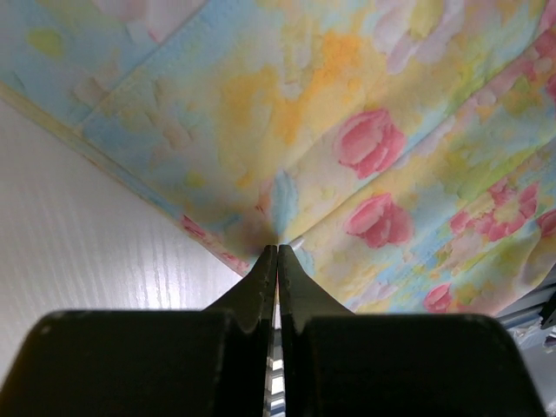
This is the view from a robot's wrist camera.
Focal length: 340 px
Compared with the spot at (446, 222), is the skirt at (347, 130) farther from the camera? Answer: no
Between the spot at (446, 142) and the spot at (393, 201), what's the distance? Roughly is fine. Tell me briefly. Answer: Just about 4 cm.
Depth order question: does the spot at (74, 135) come after the spot at (139, 227) going away from the camera? Answer: no
What's the camera depth reading for the spot at (393, 201)? Roughly is fine. Tell me briefly. Answer: Roughly 17 cm from the viewpoint.
Tell me by how much the spot at (446, 142) is farther from the camera than the spot at (145, 82). Roughly is fine. Answer in a sentence. Answer: The spot at (446, 142) sits 6 cm further back.
Looking at this photo, what's the depth of the spot at (541, 69)? Roughly is fine. Tell me briefly. Answer: About 16 cm.
how far the skirt at (347, 130) from the spot at (145, 82)
Roughly is fine. Tell me briefly. Answer: Around 8 cm.
what's the real distance the spot at (74, 135) to the spot at (541, 69)
Roughly is fine. Tell me briefly. Answer: ~21 cm
